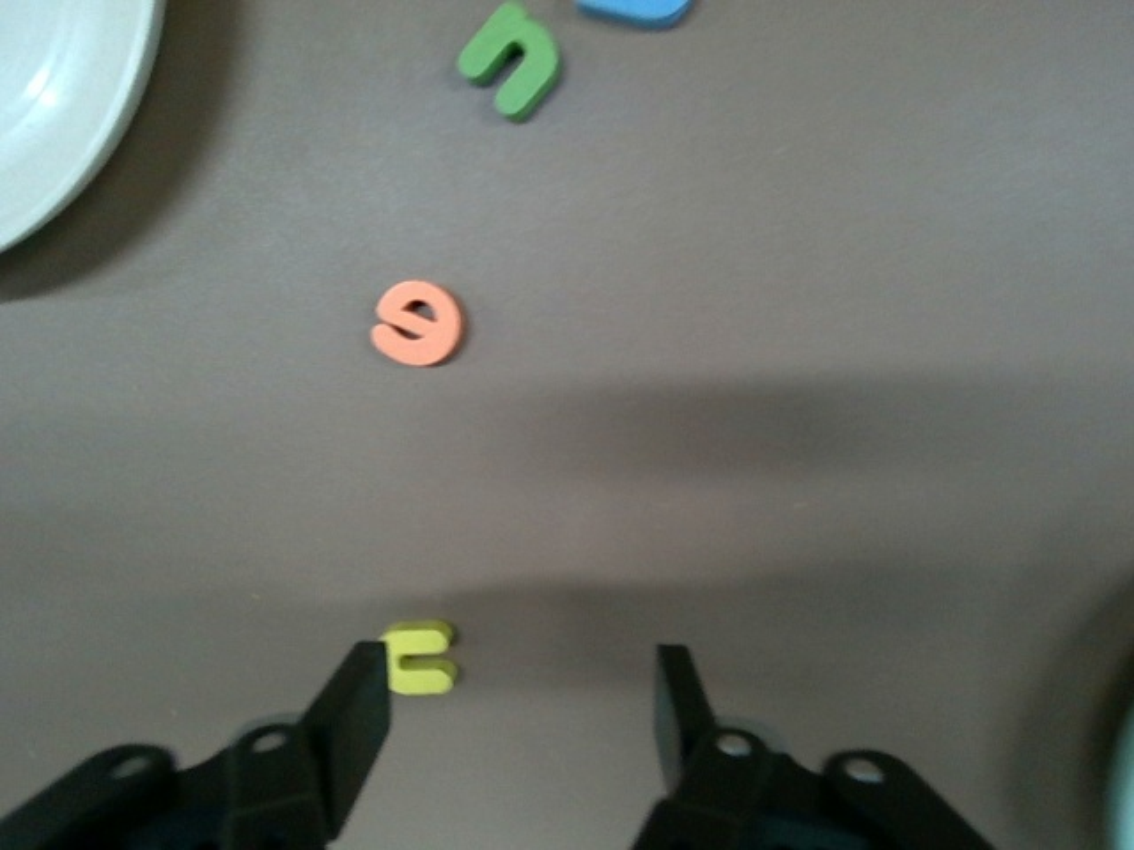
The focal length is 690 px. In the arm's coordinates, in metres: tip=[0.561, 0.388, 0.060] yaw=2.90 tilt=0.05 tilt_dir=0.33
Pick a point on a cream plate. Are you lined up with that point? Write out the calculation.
Cream plate: at (77, 57)
Spot straight below the gripper: (545, 579)
Gap right in the image ~ -0.128 m
Gap up in the image ~ 0.160 m
Image right, in the arm's axes = (cos(yaw), sin(yaw)) = (cos(2.90), sin(2.90)) = (-0.971, 0.239)
Image up, in the arm's axes = (-sin(yaw), cos(yaw)) = (-0.239, -0.971)
Move = gap right * image right + gap up * image up = -0.128 * (-0.971, 0.239) + 0.160 * (-0.239, -0.971) = (0.086, -0.186) m
Goal = tip + move = (0.561, 0.388) + (0.086, -0.186) = (0.647, 0.202) m
Distance to move = sqrt(0.086**2 + (-0.186)**2) = 0.205 m
Lined up (within 0.02 m)? 0.205 >= 0.02, so no
